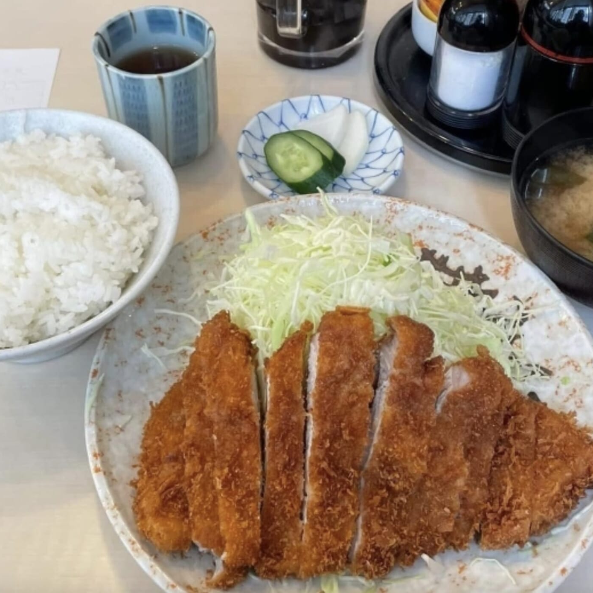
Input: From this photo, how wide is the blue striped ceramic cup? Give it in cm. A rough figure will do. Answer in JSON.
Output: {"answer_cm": 6}
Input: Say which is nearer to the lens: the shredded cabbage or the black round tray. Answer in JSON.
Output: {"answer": "shredded cabbage"}
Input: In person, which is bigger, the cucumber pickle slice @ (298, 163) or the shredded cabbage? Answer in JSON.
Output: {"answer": "shredded cabbage"}
